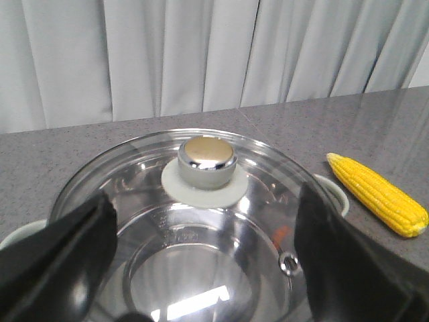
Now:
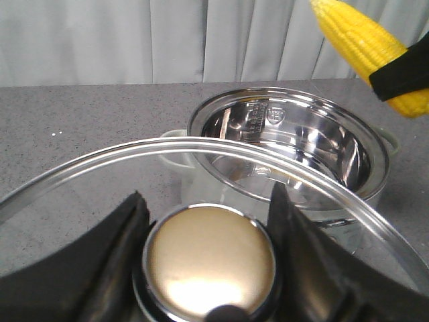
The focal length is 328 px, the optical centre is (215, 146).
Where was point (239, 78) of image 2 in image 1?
[158, 113]
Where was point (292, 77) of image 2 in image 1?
[219, 106]
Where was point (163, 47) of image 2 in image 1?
[52, 84]
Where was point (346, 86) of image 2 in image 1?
[278, 113]
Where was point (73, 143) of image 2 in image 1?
out of view
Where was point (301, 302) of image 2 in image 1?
on the gripper
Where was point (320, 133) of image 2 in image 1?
[249, 190]
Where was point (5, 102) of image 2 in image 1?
out of view
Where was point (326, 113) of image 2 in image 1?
[253, 165]
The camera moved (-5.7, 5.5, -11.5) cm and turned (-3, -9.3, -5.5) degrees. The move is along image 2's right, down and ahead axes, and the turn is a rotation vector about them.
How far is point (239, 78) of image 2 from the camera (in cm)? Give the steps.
Match in image 1: (158, 113)
Lens distortion: small
With the camera's turn undone = (158, 113) rotated by (3, 9.3, 5.5) degrees = (216, 93)
Disparity in x = 216 - 239 = -23 px
Pixels from centre = 216 - 215 = 1 px
Depth = (focal length * move right - pixels from centre * move ahead) / disparity = (328 * (-5.7) - 1 * (-11.5)) / (-23) = (-1869.6 - (-11.5)) / (-23) = -1858.1 / (-23) = 80.8 cm
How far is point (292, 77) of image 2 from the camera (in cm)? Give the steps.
Match in image 1: (219, 106)
Lens distortion: small
With the camera's turn undone = (219, 106) rotated by (3, 9.3, 5.5) degrees = (278, 91)
Disparity in x = 278 - 292 = -14 px
Pixels from centre = 278 - 215 = 63 px
Depth = (focal length * move right - pixels from centre * move ahead) / disparity = (328 * (-5.7) - 63 * (-11.5)) / (-14) = (-1869.6 - (-724.5)) / (-14) = -1145.1 / (-14) = 81.8 cm
